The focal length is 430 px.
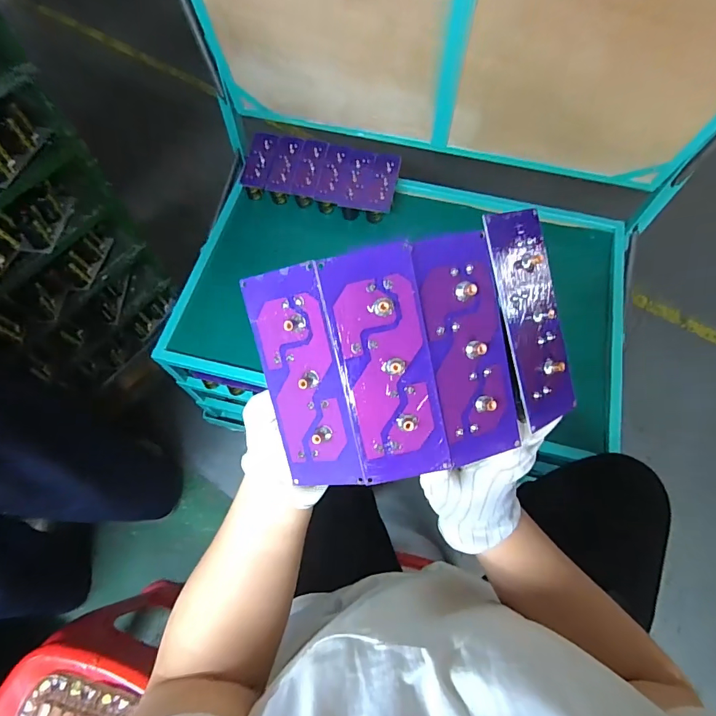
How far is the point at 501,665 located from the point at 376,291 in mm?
218

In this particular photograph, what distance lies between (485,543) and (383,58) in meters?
0.768

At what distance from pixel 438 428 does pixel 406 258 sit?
0.102 m

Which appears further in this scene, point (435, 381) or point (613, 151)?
point (613, 151)

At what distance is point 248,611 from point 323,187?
2.702 ft

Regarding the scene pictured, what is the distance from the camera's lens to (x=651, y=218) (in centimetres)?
89.9

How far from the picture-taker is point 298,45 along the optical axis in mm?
740

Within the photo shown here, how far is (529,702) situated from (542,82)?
802mm

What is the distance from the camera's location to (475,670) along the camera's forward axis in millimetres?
224

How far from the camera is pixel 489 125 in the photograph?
81.4 centimetres

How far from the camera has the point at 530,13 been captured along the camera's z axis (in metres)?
0.587

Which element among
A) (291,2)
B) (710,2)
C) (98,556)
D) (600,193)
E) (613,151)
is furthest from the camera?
(98,556)

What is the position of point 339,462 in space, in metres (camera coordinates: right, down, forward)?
(-0.012, 0.066, 0.267)

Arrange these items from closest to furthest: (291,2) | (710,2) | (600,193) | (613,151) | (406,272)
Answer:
1. (406,272)
2. (710,2)
3. (291,2)
4. (613,151)
5. (600,193)

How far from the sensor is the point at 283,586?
33.7cm

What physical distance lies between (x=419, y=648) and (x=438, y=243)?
9.10 inches

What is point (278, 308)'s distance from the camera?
0.261 meters

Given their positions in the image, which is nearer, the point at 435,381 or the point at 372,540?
the point at 435,381

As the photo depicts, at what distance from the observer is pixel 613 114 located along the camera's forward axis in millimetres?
722

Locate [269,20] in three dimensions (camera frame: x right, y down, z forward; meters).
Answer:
(-0.139, -0.533, 0.710)

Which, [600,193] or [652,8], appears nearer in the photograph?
[652,8]

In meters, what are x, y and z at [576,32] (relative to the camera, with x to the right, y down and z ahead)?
(0.301, -0.446, 0.611)

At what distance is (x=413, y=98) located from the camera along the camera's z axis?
0.797 m
